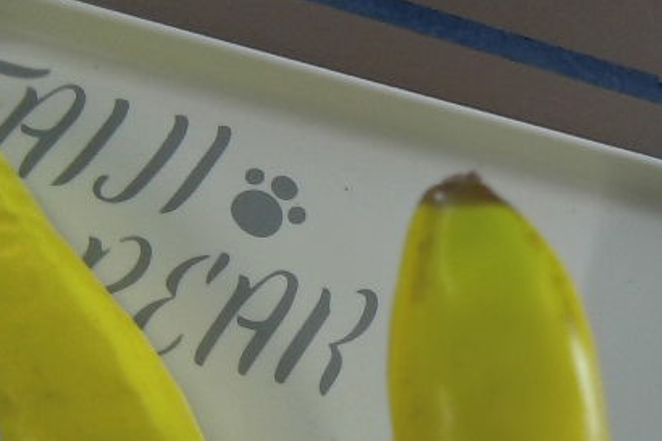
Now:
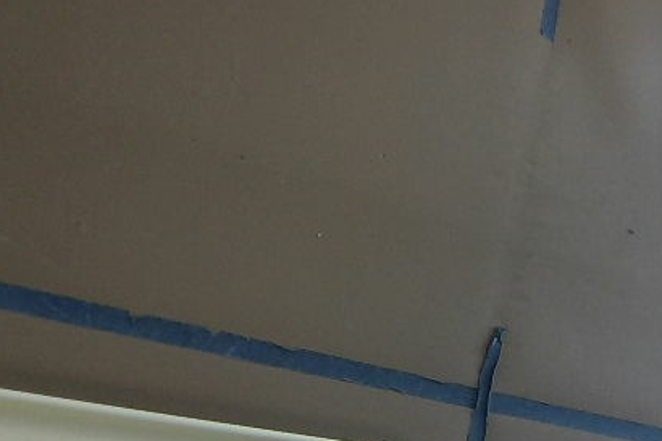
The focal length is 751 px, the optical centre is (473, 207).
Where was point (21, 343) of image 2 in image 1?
[550, 103]
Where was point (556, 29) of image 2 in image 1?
out of view
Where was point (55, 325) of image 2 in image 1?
[583, 86]
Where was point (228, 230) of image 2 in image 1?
out of view
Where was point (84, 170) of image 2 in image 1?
out of view
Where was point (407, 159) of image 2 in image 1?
out of view
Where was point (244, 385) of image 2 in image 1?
out of view
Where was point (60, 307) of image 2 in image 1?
[585, 67]
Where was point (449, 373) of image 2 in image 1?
out of view
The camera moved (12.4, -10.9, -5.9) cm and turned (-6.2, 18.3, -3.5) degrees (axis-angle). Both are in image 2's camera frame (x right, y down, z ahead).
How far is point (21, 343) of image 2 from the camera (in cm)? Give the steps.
Match in image 1: (550, 103)
Lens distortion: small
Corrected for the turn = (550, 103) rotated by (6.2, -18.3, 3.5) degrees = (315, 13)
Disparity in y = 13 − 343 = -330 px
Pixels from centre = 13 − 207 = -194 px
Depth = (focal length × move down − pixels from centre × move ahead) ÷ disparity = (751 × (-10.9) − (-194) × (-5.9)) ÷ (-330) = (-8185.9 − 1144.6) ÷ (-330) = -9330.5 ÷ (-330) = 28.3 cm
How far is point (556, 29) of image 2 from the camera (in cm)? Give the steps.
Match in image 1: out of view, so can't triangulate
Estimated depth ≈ 43.7 cm
